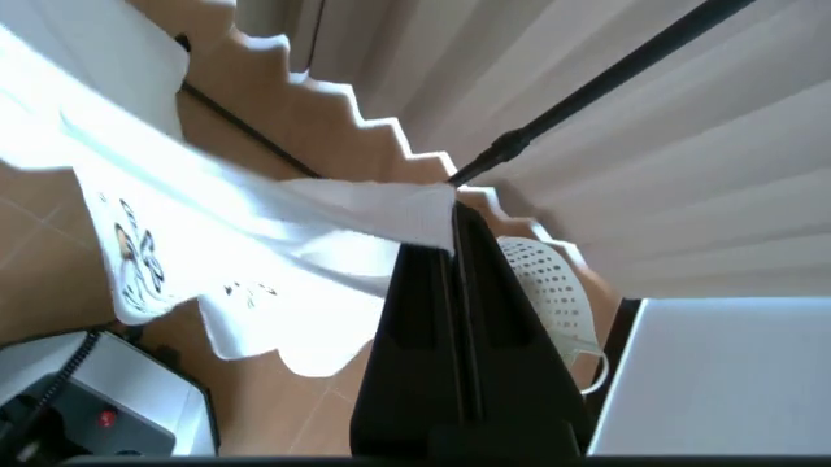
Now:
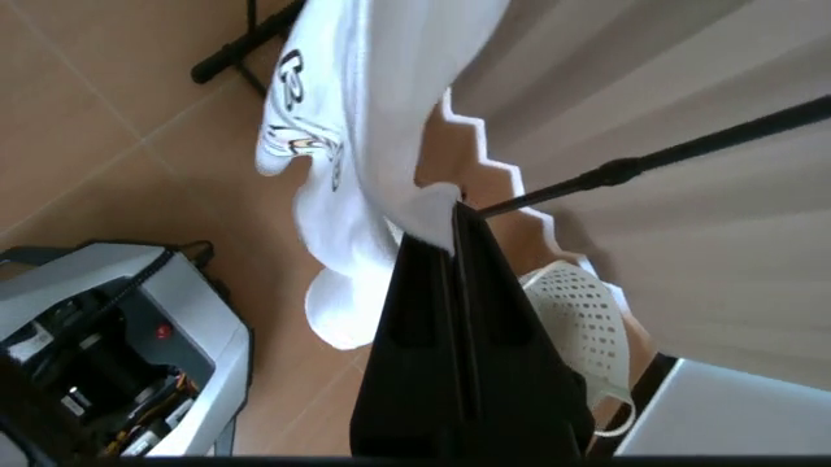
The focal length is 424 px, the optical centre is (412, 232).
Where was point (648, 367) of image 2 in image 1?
[616, 315]
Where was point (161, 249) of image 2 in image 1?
[84, 334]
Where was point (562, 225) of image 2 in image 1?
[503, 193]
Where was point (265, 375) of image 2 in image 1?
[237, 428]
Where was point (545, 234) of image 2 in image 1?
[491, 205]
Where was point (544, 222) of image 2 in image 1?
[487, 194]
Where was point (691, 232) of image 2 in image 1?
[617, 178]
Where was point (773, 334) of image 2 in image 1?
[715, 253]
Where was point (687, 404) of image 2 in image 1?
[659, 338]
